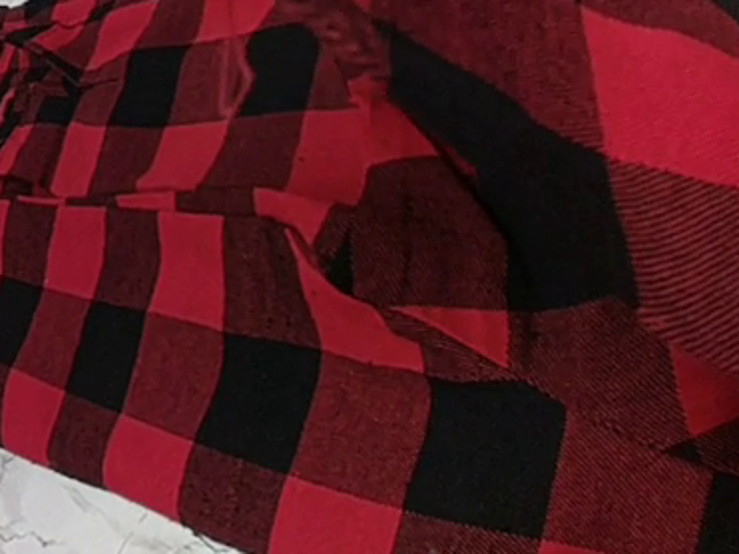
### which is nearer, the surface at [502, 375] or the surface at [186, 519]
the surface at [502, 375]

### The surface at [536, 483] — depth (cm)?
approximately 15.5 centimetres

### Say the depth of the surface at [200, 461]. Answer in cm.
approximately 20.6 centimetres

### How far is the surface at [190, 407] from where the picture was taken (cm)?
approximately 21.7 centimetres

